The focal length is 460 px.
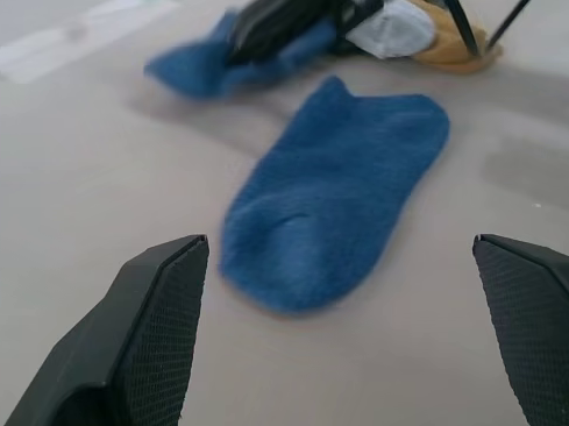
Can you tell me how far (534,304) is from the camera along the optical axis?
7.7 cm

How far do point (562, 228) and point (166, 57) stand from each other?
250 millimetres

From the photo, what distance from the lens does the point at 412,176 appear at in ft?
0.79

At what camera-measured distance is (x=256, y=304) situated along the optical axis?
18.1cm

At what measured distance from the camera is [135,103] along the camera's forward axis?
0.29m

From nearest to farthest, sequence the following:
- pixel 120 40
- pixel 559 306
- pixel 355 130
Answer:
pixel 559 306 → pixel 355 130 → pixel 120 40

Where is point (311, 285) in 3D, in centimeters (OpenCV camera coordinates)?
(1.1, 2.9, 18.5)

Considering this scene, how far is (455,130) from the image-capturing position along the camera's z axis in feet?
0.92

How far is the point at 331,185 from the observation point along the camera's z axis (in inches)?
8.86

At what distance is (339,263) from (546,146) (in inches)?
6.63

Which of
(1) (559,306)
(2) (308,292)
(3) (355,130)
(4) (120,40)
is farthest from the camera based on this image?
(4) (120,40)

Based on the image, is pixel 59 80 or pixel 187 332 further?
pixel 59 80

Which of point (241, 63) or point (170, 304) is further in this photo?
point (241, 63)

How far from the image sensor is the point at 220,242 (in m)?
0.20

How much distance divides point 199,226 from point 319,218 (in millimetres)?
56

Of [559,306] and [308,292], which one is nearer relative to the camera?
[559,306]

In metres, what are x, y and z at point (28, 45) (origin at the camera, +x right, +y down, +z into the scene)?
(-0.196, -0.128, 0.355)

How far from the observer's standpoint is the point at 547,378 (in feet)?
0.24

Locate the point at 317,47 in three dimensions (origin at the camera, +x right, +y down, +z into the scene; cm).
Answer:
(2.3, -11.5, 31.7)

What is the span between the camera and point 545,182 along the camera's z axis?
9.74 inches

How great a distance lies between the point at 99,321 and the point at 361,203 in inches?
6.47

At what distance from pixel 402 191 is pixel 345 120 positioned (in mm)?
62

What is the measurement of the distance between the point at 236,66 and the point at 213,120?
4.6cm
